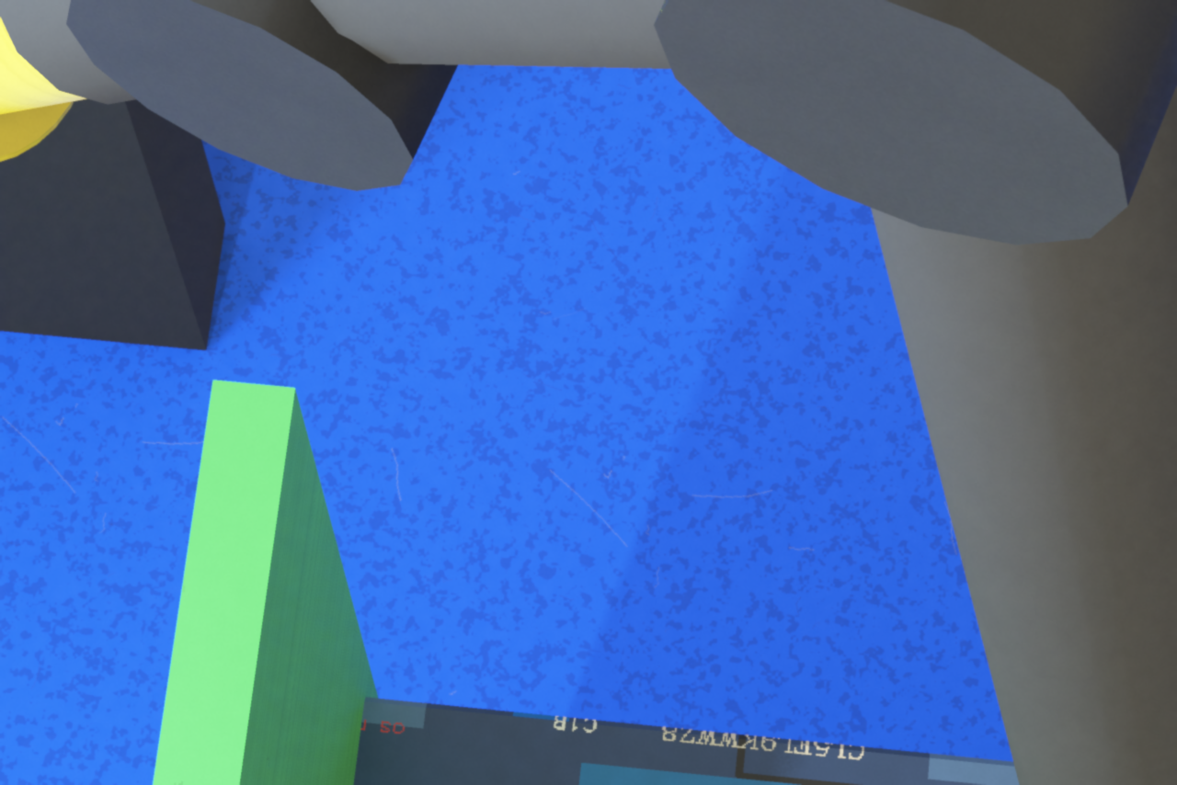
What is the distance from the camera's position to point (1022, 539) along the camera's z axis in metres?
0.67

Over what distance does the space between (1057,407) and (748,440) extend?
4.269 ft

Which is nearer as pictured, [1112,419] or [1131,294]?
[1131,294]

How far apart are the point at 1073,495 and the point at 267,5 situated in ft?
0.54

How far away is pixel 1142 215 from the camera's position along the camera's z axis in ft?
1.84

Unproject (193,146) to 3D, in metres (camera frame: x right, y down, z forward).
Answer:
(-0.194, -0.121, 1.827)

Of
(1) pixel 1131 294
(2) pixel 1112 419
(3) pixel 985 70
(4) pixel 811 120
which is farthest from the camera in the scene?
(2) pixel 1112 419

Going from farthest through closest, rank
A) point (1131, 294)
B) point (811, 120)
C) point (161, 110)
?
1. point (161, 110)
2. point (1131, 294)
3. point (811, 120)

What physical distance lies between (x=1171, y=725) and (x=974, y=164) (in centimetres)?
29.6

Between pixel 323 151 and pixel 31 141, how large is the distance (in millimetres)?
119

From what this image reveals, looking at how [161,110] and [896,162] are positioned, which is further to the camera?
[161,110]

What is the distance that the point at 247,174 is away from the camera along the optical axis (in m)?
1.97

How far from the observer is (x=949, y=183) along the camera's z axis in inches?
20.25

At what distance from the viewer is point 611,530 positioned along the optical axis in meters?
1.90

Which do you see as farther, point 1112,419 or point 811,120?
point 1112,419

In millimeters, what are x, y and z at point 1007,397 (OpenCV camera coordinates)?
(69, 1, 613)

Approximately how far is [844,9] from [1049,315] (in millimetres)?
116

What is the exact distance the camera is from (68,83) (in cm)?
71.8

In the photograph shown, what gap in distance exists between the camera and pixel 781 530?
189.8 cm

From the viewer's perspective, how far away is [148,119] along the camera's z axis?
1.69 metres

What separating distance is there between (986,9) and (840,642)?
55.89 inches

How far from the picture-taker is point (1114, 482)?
0.65 metres

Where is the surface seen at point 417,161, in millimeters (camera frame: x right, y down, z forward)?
(-90, -123, 1969)
